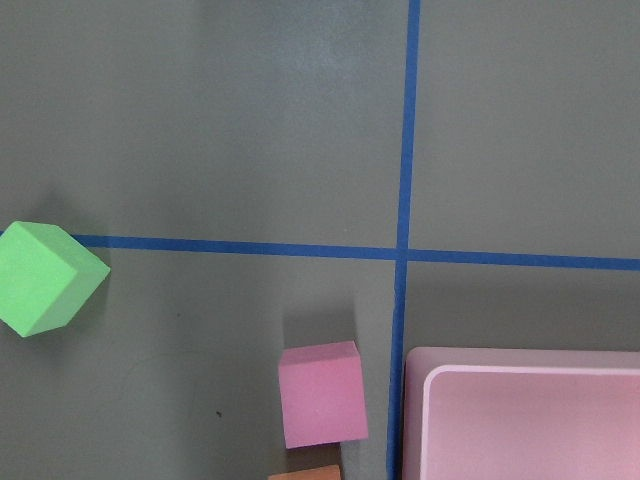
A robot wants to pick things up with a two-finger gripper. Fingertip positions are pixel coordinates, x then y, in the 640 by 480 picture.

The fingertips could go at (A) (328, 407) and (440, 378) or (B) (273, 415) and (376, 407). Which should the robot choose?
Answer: B

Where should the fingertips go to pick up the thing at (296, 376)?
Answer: [[270, 394], [374, 383]]

